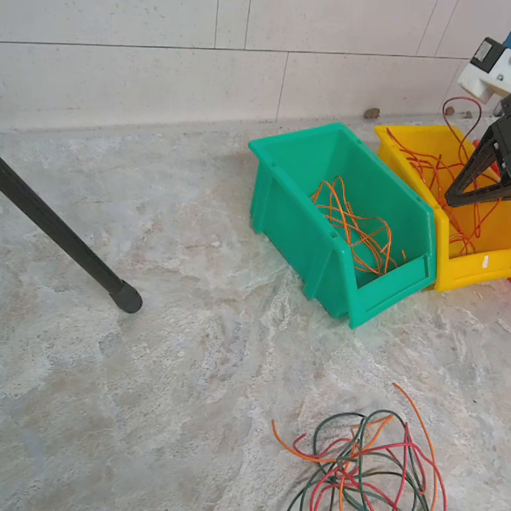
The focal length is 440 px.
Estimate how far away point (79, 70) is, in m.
0.457
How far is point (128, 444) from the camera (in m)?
0.301
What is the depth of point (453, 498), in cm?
33.8
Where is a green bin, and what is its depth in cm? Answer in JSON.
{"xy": [322, 153], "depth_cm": 47.1}
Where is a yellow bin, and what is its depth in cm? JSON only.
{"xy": [488, 258], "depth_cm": 45.1}
